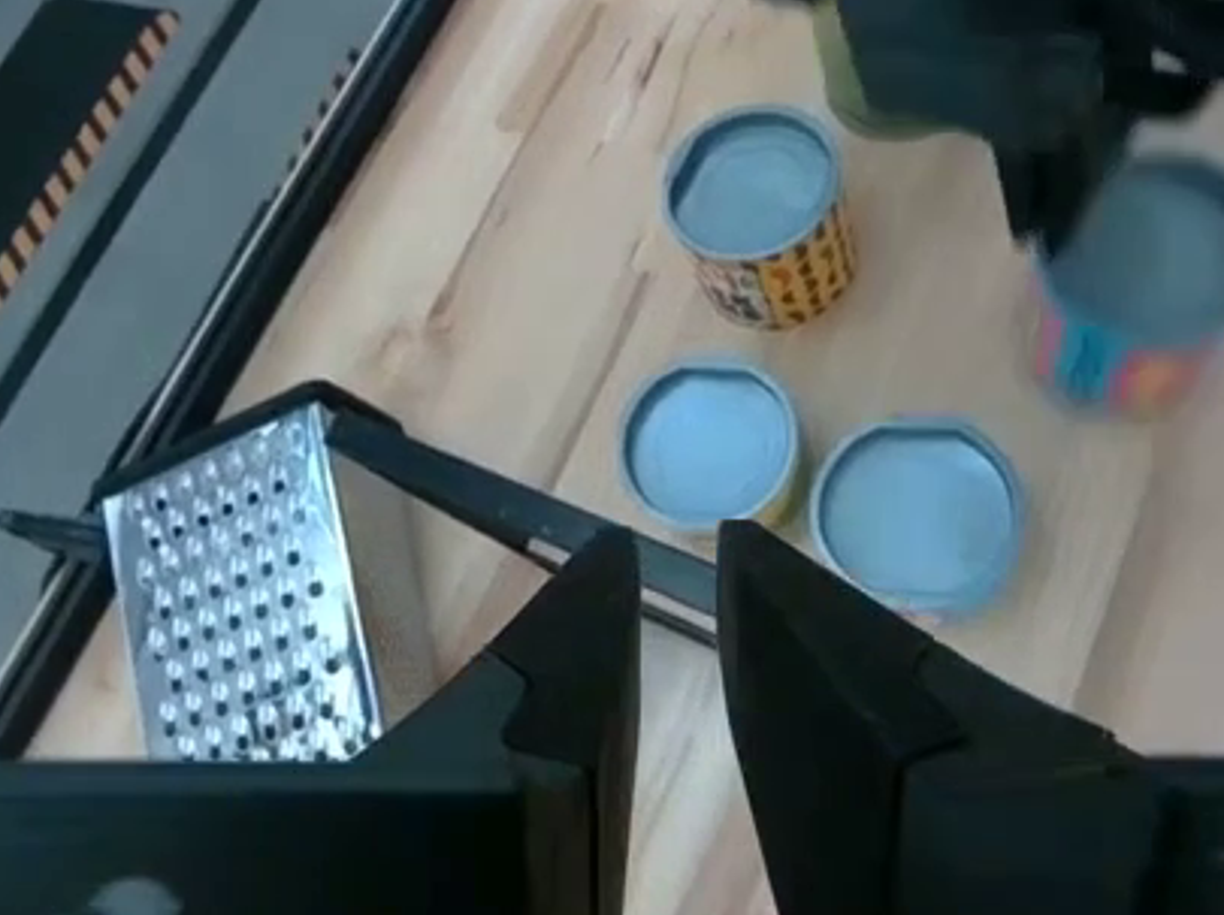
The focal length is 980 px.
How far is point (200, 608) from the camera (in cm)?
40.7
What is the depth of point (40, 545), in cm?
50.7
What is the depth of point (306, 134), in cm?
196.3
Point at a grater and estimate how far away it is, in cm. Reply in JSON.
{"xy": [258, 536], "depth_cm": 40.7}
